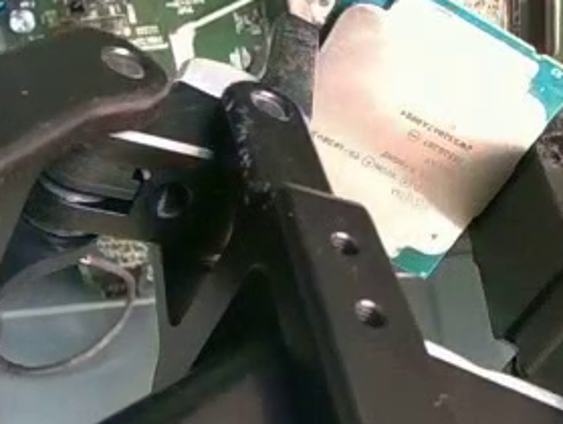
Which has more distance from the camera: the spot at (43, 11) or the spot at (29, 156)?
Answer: spot at (43, 11)
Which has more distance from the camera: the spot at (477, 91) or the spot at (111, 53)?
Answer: spot at (477, 91)
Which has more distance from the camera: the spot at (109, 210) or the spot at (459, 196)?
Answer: spot at (459, 196)
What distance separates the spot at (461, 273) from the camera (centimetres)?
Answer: 30.3
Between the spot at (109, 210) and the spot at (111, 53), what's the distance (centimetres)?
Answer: 2.1
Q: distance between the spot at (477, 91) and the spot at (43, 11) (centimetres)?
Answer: 18.2
